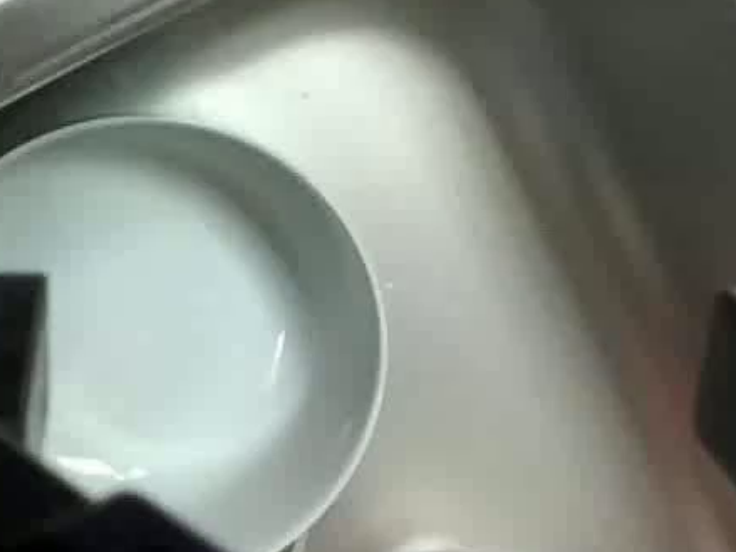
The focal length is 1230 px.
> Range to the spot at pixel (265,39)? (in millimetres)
484
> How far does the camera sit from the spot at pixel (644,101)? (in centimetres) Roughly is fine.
49
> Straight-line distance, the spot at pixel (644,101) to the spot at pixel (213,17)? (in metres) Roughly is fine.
0.17
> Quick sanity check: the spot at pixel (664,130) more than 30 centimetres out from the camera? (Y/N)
Y
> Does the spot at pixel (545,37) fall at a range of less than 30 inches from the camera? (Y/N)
Y
